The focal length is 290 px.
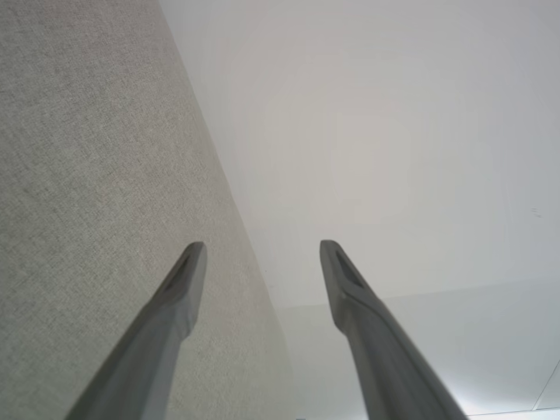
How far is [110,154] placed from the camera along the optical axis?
0.615ft

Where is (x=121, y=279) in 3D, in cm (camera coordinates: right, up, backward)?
(-10.4, -4.5, -18.2)

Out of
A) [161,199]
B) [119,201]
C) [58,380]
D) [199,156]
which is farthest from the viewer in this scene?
[199,156]

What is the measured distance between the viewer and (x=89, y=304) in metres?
0.16

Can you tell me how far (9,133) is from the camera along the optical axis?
12.7cm

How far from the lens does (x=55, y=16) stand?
16.1 cm

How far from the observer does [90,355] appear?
0.15 metres

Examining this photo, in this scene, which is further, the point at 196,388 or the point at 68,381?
the point at 196,388

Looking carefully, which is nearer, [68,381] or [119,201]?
[68,381]

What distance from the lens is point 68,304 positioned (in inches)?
5.80

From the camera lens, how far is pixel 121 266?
0.18 metres

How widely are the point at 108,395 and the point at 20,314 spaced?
117 mm

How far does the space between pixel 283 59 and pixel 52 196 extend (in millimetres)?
394

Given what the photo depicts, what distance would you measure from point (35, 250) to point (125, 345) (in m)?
0.12

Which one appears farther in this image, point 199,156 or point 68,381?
point 199,156

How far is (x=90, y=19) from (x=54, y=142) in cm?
10.7

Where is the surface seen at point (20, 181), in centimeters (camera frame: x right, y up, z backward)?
(-12.7, 1.4, -13.1)

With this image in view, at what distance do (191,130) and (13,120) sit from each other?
0.19 m

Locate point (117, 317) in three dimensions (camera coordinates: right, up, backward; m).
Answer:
(-0.102, -0.068, -0.175)

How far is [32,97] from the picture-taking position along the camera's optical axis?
0.14m

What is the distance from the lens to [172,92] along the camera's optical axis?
0.29m

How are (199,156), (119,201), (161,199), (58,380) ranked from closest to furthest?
1. (58,380)
2. (119,201)
3. (161,199)
4. (199,156)

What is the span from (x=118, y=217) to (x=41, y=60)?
10.1 cm
